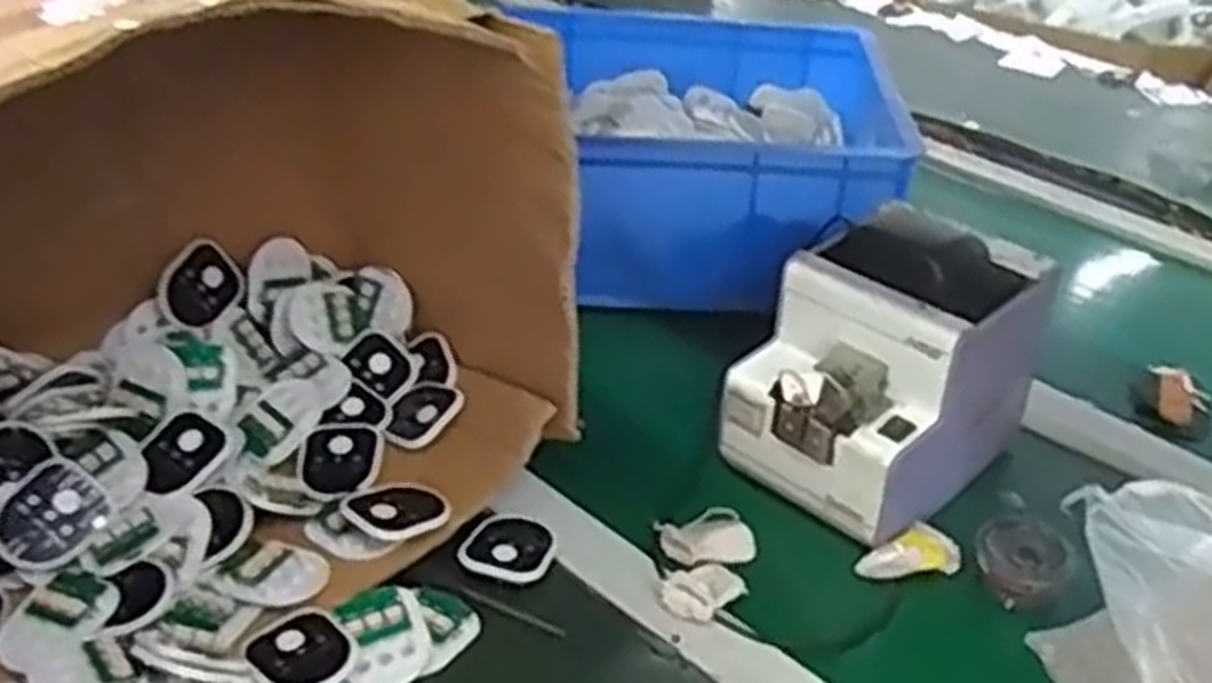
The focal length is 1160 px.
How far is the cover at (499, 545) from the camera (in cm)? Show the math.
Opposite edges: (456, 550), (555, 550)
Physical span ≈ 5.7 cm
Apparent span = 555 - 456 = 99 px
Distance from the camera = focal length · physical span / apparent span = 1160 · 5.7 / 99 = 66.8 cm
